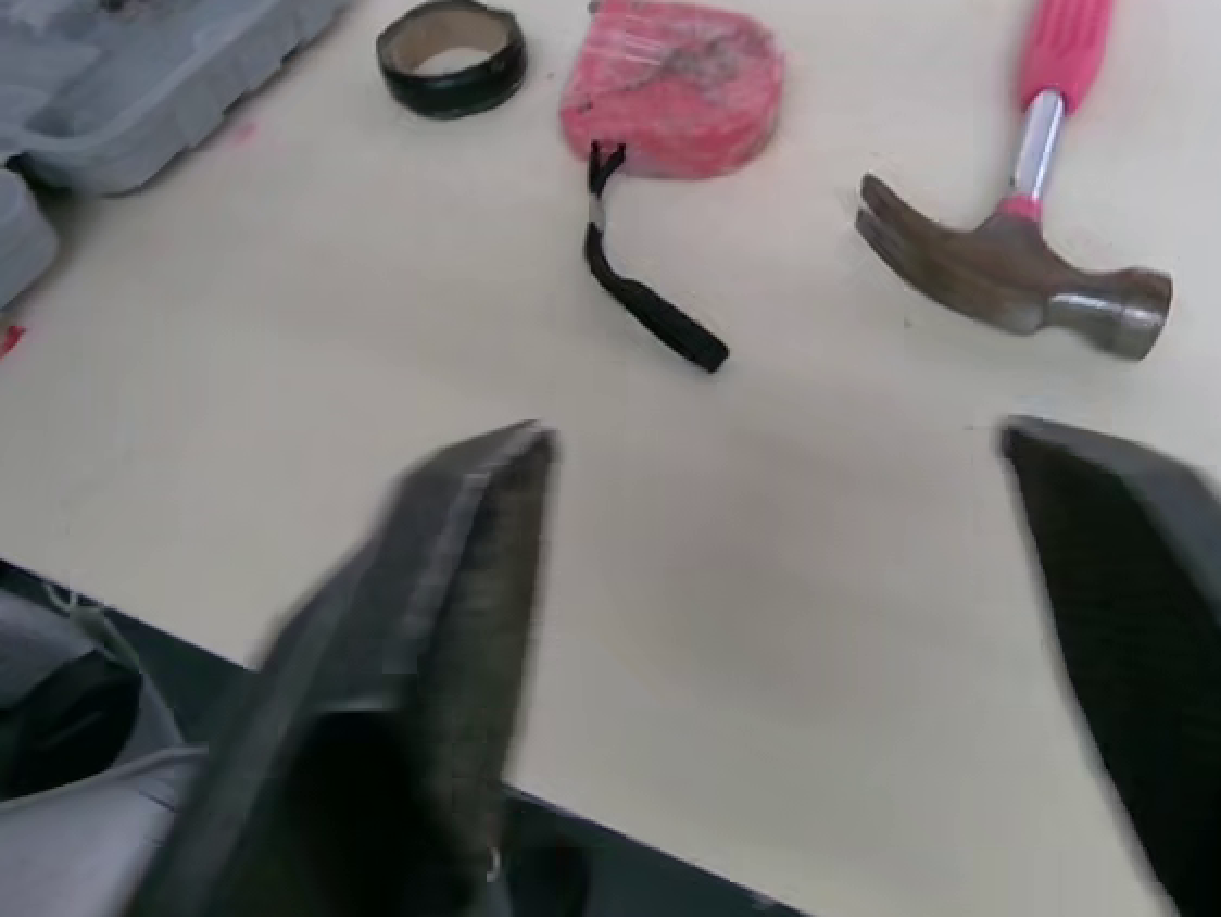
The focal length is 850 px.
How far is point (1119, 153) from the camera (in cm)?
22.6
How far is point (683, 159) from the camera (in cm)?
22.4
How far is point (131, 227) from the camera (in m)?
0.233
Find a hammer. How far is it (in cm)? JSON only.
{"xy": [996, 274], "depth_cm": 19.2}
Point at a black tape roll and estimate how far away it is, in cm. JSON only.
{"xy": [442, 24], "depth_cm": 25.8}
